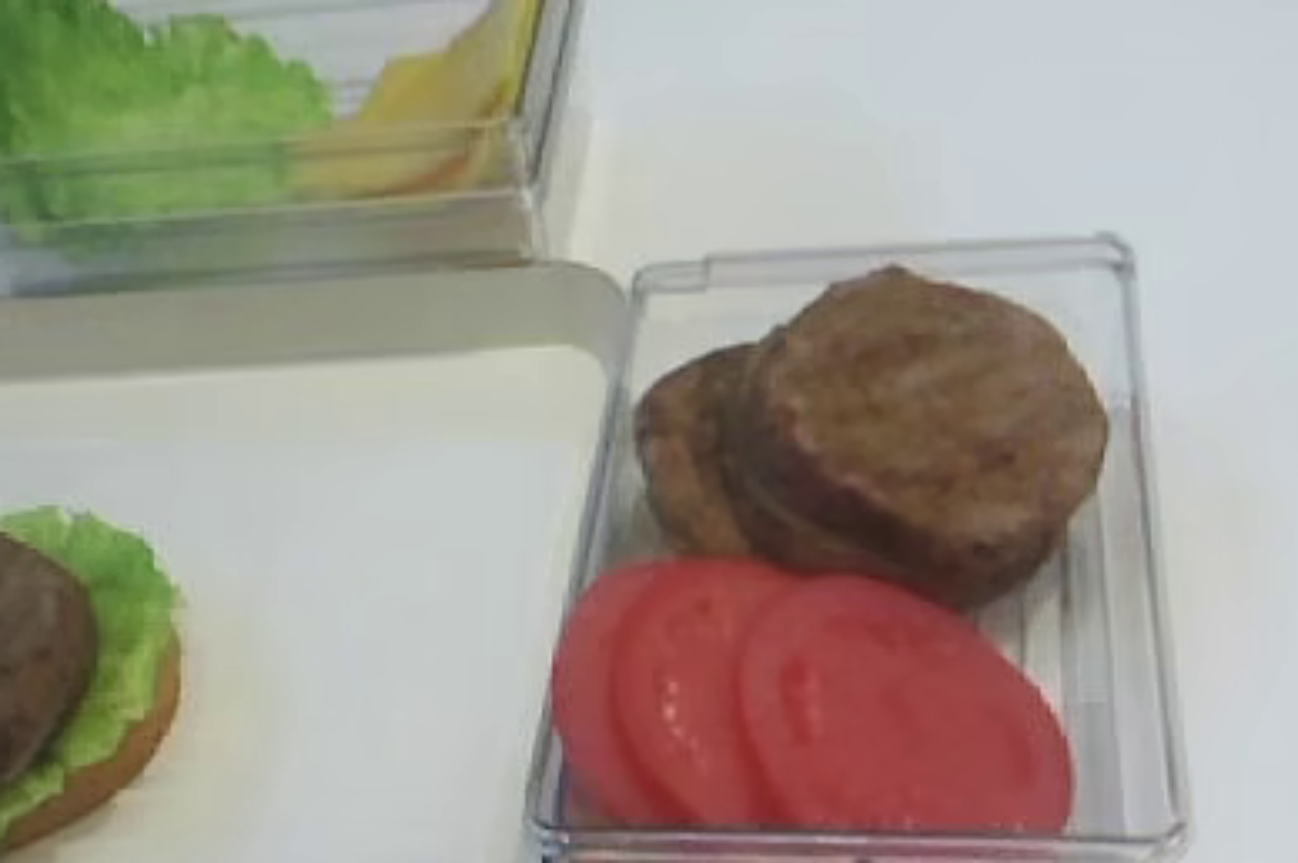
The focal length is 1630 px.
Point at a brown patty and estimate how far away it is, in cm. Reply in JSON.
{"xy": [914, 416], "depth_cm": 40.4}
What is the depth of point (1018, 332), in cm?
42.3
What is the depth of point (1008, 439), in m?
0.402
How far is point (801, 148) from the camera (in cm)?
56.4
